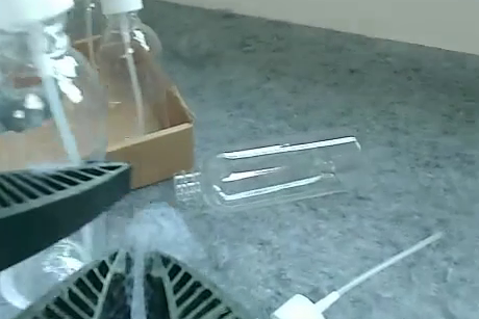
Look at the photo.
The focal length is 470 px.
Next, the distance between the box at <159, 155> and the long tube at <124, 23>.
8.3 centimetres.
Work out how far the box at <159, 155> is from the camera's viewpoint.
29.8 centimetres.
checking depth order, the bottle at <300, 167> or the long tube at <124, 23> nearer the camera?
The long tube.
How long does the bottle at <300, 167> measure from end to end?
12.9 centimetres.
